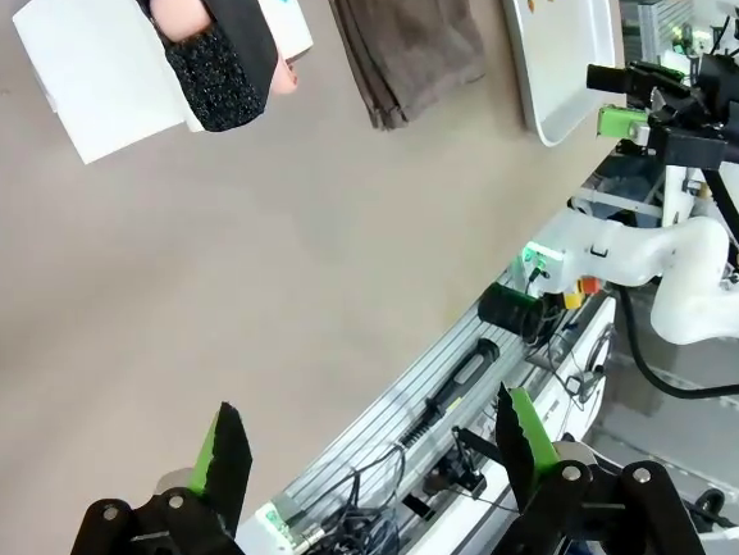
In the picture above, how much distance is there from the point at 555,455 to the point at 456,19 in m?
0.405

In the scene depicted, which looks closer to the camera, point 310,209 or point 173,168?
point 173,168

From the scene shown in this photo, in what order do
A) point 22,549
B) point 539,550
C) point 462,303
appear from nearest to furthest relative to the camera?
point 539,550 < point 22,549 < point 462,303

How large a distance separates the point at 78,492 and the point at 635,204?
7.295 ft

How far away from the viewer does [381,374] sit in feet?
1.584

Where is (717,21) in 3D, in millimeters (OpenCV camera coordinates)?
(2385, -1787, 2162)

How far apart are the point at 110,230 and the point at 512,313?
74.3 cm

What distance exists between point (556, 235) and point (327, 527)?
68.7 cm

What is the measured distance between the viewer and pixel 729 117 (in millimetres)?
253

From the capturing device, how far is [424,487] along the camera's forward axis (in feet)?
2.943

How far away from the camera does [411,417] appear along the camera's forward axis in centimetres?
81.1

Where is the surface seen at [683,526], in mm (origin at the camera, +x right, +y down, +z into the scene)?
(65, 50, 69)

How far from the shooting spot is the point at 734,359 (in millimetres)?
2711

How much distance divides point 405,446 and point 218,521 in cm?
78.8

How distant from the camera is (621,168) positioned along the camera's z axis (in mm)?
2022

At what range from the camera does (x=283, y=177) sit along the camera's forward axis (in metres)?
0.331

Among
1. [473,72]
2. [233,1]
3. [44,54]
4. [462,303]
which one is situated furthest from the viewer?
[462,303]

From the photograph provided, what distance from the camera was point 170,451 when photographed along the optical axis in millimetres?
326

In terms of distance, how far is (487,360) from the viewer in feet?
2.911

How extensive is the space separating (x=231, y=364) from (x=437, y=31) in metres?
0.335

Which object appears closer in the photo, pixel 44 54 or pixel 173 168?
pixel 44 54

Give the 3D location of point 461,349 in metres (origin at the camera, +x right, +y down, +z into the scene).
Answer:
(0.177, 0.137, 0.866)

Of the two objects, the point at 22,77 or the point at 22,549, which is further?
the point at 22,549
